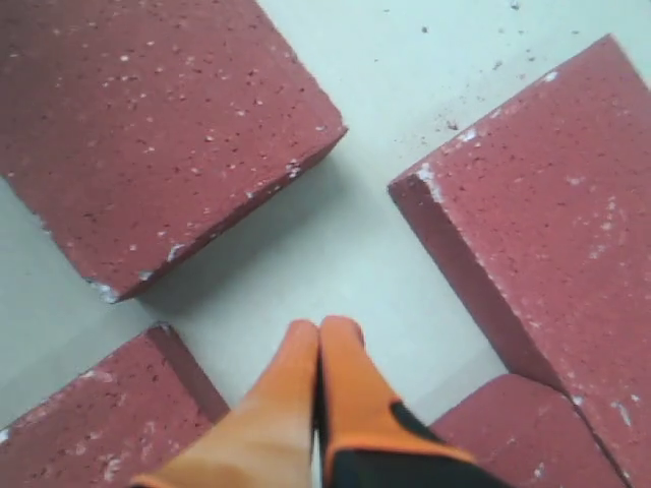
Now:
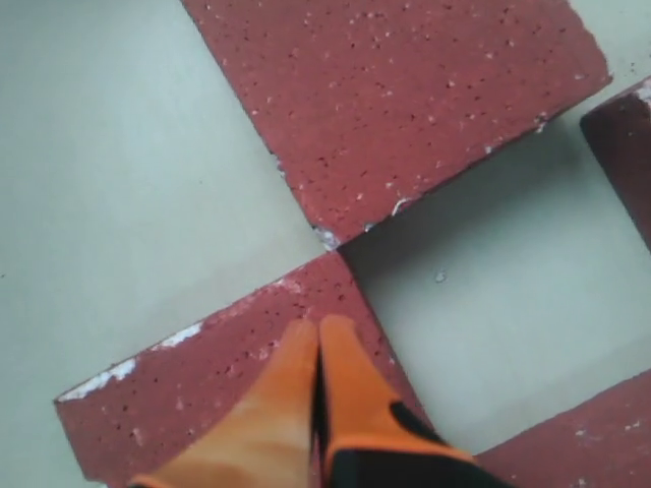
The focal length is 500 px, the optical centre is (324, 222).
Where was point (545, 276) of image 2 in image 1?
[373, 324]
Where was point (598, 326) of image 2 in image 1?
[420, 363]
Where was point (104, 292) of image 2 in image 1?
out of view
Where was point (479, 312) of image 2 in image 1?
hidden
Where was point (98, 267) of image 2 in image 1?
out of view
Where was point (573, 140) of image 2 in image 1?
[384, 201]
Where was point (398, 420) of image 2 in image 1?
on the gripper
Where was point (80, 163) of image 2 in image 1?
out of view
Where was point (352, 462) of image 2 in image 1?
on the gripper
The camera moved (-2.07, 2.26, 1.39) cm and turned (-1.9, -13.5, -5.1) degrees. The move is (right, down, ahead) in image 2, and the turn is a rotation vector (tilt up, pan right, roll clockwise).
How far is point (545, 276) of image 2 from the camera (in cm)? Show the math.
In image 1: (373, 324)
Lens distortion: small
With the camera's turn undone = (373, 324) rotated by (1.9, 13.5, 5.1) degrees = (487, 321)
Parallax in x = 487 - 545 = -58 px
Pixels from centre = 487 - 324 = 163 px
Depth = (focal length × move right - pixels from centre × move ahead) / parallax = (500 × (-2.07) - 163 × 1.39) / (-58) = (-1035 - 226.57) / (-58) = -1261.57 / (-58) = 21.8 cm
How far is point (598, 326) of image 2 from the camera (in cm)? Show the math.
In image 1: (420, 363)
Lens distortion: small
With the camera's turn undone = (420, 363) rotated by (1.9, 13.5, 5.1) degrees = (535, 369)
Parallax in x = 535 - 598 = -63 px
Pixels from centre = 535 - 324 = 211 px
Depth = (focal length × move right - pixels from centre × move ahead) / parallax = (500 × (-2.07) - 211 × 1.39) / (-63) = (-1035 - 293.29) / (-63) = -1328.29 / (-63) = 21.1 cm
